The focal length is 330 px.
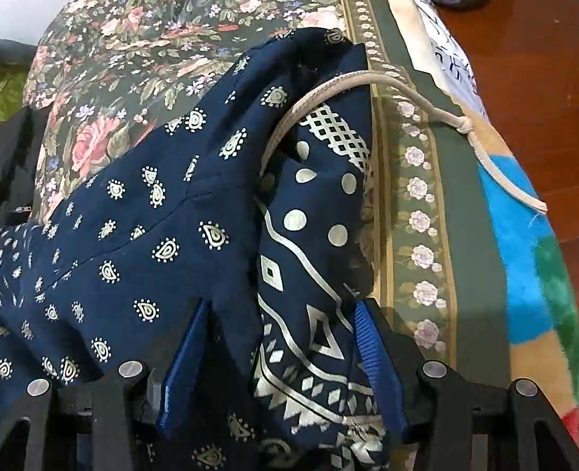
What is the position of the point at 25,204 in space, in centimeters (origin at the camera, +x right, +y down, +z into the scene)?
(-35.3, -4.0, 33.0)

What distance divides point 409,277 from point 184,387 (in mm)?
103

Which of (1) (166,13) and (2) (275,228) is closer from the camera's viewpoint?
(2) (275,228)

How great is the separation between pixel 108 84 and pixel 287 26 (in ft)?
0.729

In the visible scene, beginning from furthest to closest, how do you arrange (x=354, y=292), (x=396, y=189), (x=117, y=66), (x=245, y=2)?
1. (x=245, y=2)
2. (x=117, y=66)
3. (x=396, y=189)
4. (x=354, y=292)

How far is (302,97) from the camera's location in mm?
124

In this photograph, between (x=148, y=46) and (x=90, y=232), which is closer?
(x=90, y=232)

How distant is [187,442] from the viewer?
0.270 ft

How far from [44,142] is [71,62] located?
0.275 meters

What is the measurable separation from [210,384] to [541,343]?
0.145m

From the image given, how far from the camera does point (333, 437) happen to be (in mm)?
91

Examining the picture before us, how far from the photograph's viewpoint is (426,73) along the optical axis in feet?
0.735

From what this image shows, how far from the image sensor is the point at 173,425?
0.064m

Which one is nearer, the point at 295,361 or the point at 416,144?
the point at 295,361

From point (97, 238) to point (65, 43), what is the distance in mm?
624

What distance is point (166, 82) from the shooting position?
0.763 ft

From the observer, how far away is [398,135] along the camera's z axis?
0.546ft

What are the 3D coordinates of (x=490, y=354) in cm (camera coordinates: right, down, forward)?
(8.7, 5.1, 11.4)

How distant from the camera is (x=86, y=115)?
25.9 centimetres

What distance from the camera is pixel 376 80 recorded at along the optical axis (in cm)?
13.3

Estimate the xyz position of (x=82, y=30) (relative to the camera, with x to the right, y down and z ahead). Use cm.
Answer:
(-40.9, -40.6, 45.6)

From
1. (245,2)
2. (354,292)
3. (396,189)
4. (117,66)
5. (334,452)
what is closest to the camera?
(334,452)
